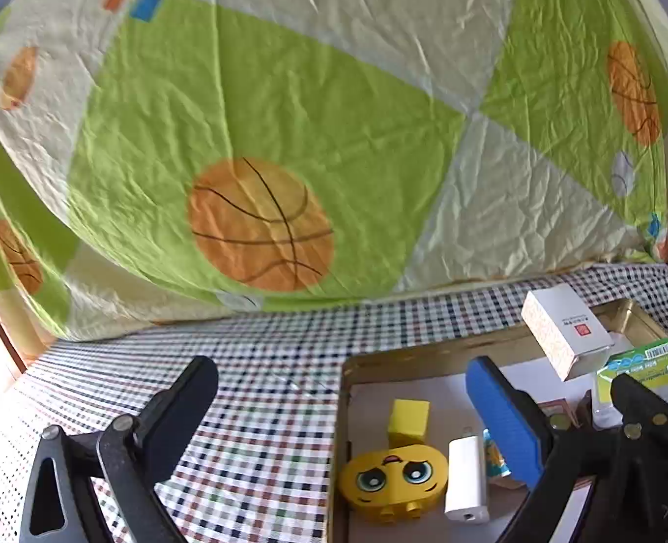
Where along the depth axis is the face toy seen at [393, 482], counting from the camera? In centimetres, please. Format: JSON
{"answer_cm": 13.5}

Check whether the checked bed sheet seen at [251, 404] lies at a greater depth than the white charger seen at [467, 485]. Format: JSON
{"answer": true}

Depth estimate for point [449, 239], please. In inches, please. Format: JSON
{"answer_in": 12.2}

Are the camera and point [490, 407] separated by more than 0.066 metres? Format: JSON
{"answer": true}

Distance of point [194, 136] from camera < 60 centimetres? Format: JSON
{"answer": true}

